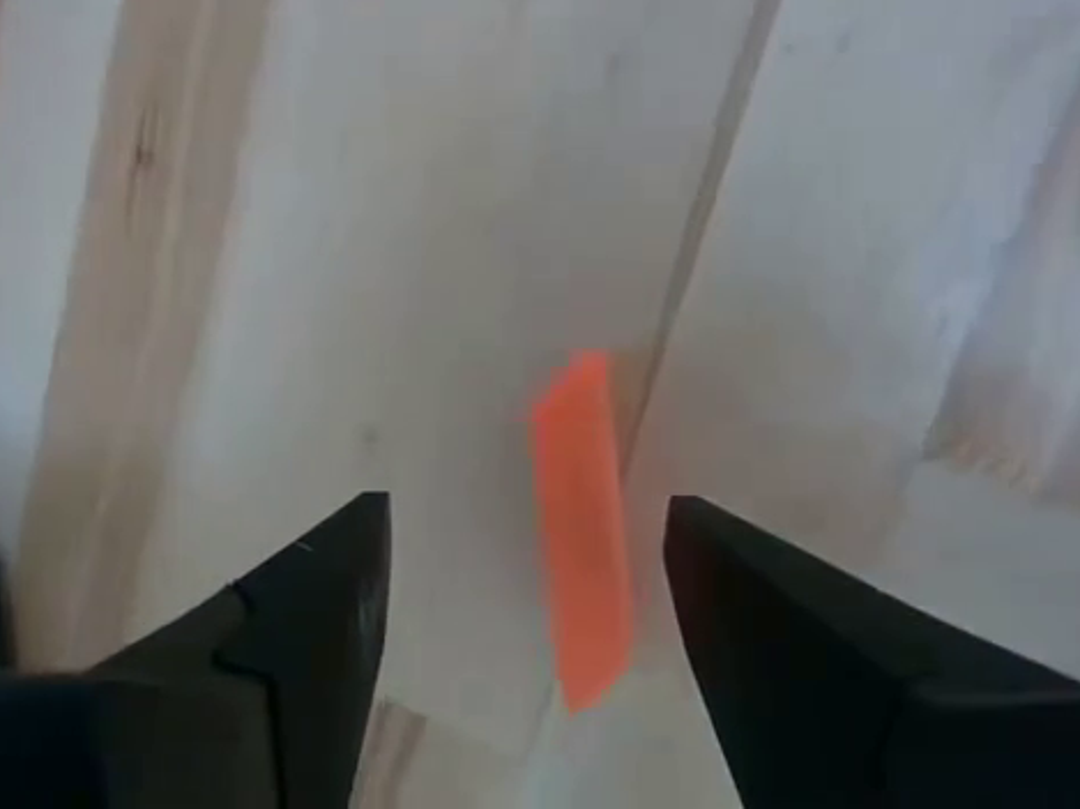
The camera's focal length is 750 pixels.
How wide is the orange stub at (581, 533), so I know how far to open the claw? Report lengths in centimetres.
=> 1.6 centimeters wide.
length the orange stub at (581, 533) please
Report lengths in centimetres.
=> About 6.2 centimeters, I think.
